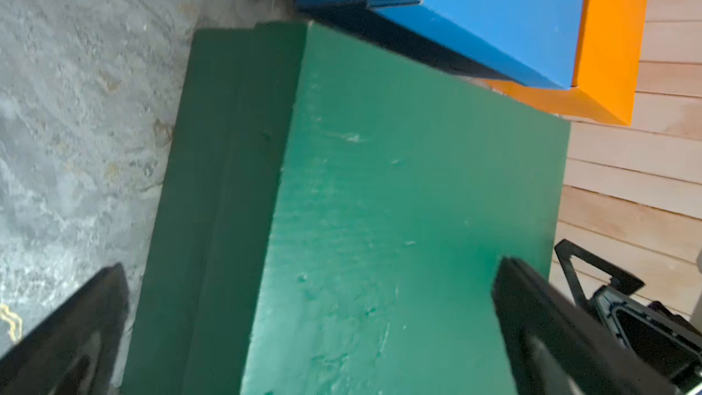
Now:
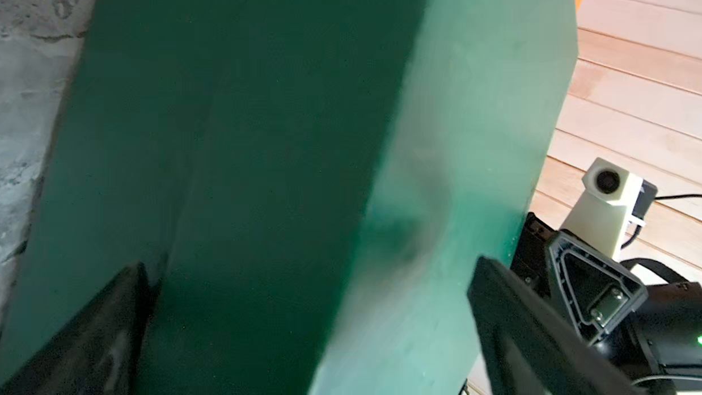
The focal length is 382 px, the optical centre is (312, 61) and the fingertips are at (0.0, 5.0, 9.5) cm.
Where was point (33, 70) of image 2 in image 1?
[135, 209]
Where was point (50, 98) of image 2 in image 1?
[146, 224]
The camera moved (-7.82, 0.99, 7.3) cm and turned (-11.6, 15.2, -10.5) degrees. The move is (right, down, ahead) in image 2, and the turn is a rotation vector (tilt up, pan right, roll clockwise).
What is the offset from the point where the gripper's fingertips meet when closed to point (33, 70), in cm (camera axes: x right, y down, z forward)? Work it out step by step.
Same point in image 1: (135, 209)
Lens distortion: small
With the camera's turn undone = (135, 209) rotated by (11.6, -15.2, 10.5) degrees = (-16, 96)
Disparity in x = -16 - 33 = -49 px
Pixels from centre = -16 - 312 = -328 px
Depth = (focal length * move right - pixels from centre * move ahead) / disparity = (382 * (-7.82) - (-328) * 7.3) / (-49) = (-2987.24 - (-2394.4)) / (-49) = -592.84 / (-49) = 12.1 cm
Right of the camera = (x - centre x) * depth / focal length = (33 - 312) * 12.1 / 382 = -8.8 cm
Down from the camera = (y - centre y) * depth / focal length = (70 - 61) * 12.1 / 382 = 0.3 cm
From the fingertips = (right, down, depth) - fingertips = (-8.8, 0.3, 12.1) - (0.0, 5.0, 9.5) = (-8.8, -4.7, 2.6) cm
Would the fingertips close on that exact spot? no
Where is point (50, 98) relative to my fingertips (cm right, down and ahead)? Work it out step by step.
Same point in image 1: (146, 224)
Lens distortion: small
With the camera's turn undone = (146, 224) rotated by (11.6, -15.2, 10.5) degrees = (-3, 113)
Disparity in x = -3 - 50 = -53 px
Pixels from centre = -3 - 312 = -315 px
Depth = (focal length * move right - pixels from centre * move ahead) / disparity = (382 * (-7.82) - (-315) * 7.3) / (-53) = (-2987.24 - (-2299.5)) / (-53) = -687.74 / (-53) = 13.0 cm
Right of the camera = (x - centre x) * depth / focal length = (50 - 312) * 13.0 / 382 = -8.9 cm
Down from the camera = (y - centre y) * depth / focal length = (98 - 61) * 13.0 / 382 = 1.3 cm
From the fingertips = (right, down, depth) - fingertips = (-8.9, 1.3, 13.0) - (0.0, 5.0, 9.5) = (-8.9, -3.7, 3.5) cm
Would the fingertips close on that exact spot? no
